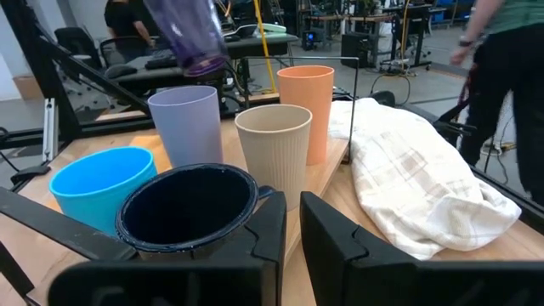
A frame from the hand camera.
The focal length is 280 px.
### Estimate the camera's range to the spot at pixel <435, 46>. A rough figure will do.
Roughly 4.54 metres from the viewpoint.

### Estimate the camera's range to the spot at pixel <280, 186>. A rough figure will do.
Roughly 0.29 metres from the viewpoint.

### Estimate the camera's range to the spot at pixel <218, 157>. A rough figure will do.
Roughly 0.33 metres from the viewpoint.

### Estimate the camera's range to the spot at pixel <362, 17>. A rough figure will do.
Roughly 3.83 metres from the viewpoint.

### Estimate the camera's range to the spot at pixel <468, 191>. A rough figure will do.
Roughly 0.33 metres from the viewpoint.

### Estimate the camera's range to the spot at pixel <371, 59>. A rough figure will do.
Roughly 4.05 metres from the viewpoint.

